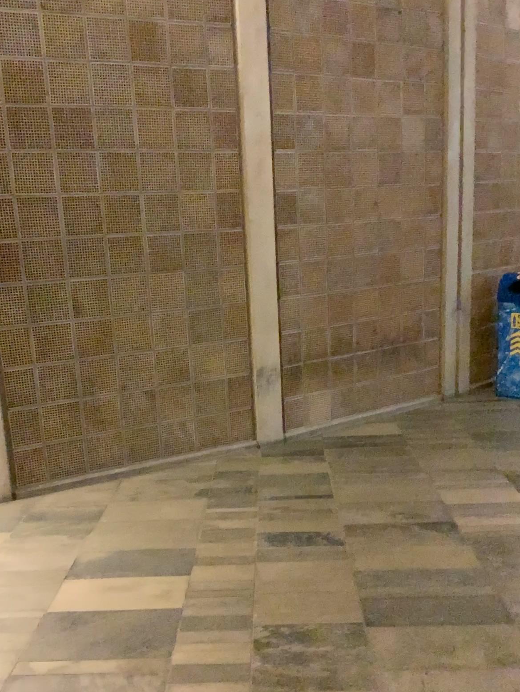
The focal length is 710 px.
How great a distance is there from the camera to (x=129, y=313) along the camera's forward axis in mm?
4563

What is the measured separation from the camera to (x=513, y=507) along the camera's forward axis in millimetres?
3856

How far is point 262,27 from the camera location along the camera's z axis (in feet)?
15.4

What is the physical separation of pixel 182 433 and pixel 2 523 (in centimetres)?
136

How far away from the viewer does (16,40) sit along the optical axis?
4.02m

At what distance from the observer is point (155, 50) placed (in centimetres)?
439

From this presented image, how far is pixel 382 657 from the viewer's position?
8.57 ft

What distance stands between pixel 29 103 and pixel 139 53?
749mm

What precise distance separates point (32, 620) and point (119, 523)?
3.20 feet

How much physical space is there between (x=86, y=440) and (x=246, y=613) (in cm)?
199

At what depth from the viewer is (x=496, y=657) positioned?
8.48 feet

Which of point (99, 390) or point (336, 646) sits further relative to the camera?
point (99, 390)

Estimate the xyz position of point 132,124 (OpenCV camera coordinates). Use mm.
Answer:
(-785, -1371, 4395)

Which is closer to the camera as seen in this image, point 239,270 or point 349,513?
point 349,513

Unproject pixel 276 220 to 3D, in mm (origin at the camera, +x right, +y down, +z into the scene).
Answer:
(113, -876, 4967)

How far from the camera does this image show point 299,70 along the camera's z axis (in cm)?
489

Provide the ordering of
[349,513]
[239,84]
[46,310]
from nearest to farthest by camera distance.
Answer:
1. [349,513]
2. [46,310]
3. [239,84]

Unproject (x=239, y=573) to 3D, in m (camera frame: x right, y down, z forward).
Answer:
(-0.10, 1.07, 3.31)

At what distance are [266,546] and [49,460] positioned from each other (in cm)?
166

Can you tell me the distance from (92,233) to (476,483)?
2.78 meters

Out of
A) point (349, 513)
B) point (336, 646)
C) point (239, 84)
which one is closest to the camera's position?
point (336, 646)

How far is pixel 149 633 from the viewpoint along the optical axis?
284 centimetres

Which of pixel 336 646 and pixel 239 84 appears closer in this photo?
pixel 336 646
